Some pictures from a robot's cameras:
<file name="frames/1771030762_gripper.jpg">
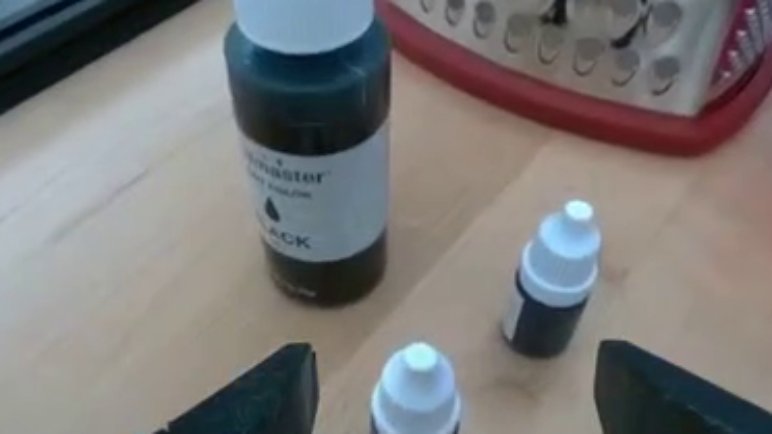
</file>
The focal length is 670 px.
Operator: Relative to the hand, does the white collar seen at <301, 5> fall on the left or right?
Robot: Left!
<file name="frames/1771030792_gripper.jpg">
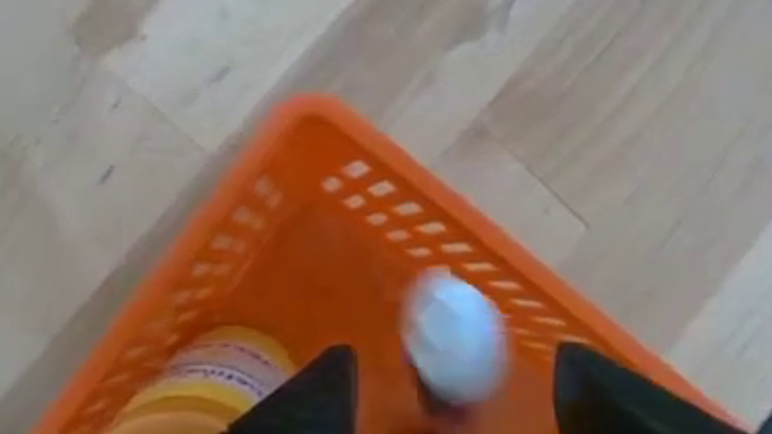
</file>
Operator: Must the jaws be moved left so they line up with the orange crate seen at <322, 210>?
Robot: yes
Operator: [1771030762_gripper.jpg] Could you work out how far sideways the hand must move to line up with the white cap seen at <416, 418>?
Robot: About 0.2 inches left.
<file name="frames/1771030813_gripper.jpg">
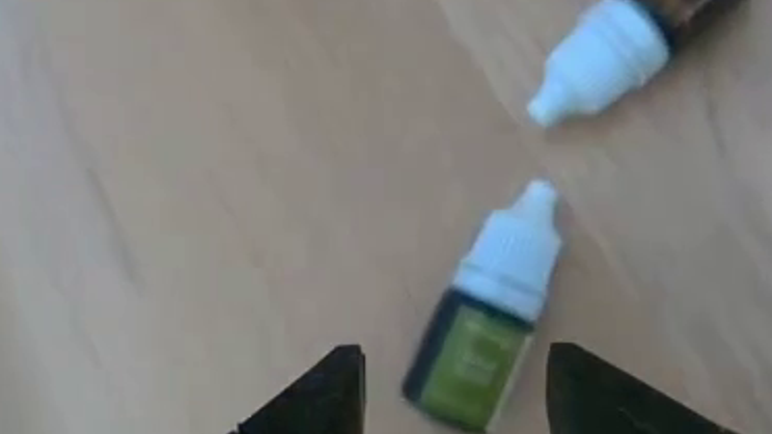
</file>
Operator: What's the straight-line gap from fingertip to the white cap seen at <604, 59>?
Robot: I'd put it at 2.5 inches.
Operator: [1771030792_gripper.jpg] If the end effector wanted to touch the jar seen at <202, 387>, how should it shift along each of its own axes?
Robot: I'd say 1.8 inches left, 0.6 inches down and 0.6 inches forward.
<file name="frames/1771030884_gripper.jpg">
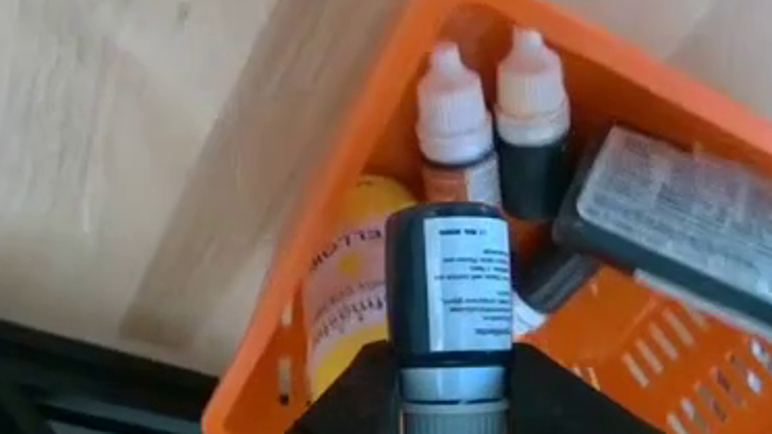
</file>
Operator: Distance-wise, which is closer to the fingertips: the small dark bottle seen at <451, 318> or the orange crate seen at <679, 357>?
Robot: The small dark bottle is the nearer one.
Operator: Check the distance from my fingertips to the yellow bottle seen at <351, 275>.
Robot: Around 1.7 inches, I'd say.
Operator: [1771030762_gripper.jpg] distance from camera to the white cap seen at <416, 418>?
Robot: That's 5.0 inches.
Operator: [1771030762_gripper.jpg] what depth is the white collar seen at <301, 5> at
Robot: I'd estimate 4.7 inches.
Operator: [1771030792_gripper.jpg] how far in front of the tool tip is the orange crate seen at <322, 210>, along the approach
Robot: 3.0 inches in the pointing direction.
